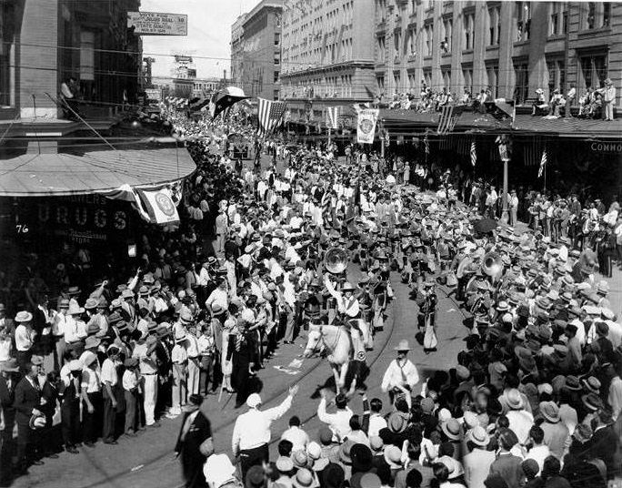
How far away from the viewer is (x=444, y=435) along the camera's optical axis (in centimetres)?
802

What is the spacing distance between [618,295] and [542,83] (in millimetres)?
19314

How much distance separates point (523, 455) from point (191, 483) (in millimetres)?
4026

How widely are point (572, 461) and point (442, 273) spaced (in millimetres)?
12019

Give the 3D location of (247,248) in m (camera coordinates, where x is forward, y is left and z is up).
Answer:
(19.19, 1.70, -0.11)

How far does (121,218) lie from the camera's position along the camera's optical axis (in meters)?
18.2

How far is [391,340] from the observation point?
53.2ft

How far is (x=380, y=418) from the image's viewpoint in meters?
8.59

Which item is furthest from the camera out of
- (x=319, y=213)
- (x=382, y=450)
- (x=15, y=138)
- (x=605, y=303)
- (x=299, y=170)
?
(x=299, y=170)

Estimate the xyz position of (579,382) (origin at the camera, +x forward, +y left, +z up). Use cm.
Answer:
(933, -352, -182)

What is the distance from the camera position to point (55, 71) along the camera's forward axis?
60.0 ft

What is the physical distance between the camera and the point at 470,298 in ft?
52.3

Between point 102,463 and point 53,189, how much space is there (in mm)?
6347

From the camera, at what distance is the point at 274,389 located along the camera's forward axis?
1315 centimetres

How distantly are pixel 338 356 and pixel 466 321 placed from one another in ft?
13.0

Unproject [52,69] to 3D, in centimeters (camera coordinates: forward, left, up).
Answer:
(1708, 620, 417)

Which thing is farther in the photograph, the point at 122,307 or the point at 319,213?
the point at 319,213

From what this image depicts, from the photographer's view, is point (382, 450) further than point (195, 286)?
No

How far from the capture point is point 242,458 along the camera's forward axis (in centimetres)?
841

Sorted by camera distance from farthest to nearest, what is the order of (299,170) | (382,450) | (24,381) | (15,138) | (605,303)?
(299,170), (15,138), (605,303), (24,381), (382,450)

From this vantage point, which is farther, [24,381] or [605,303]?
[605,303]

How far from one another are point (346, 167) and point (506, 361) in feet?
91.7

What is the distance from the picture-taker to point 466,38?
4300 centimetres
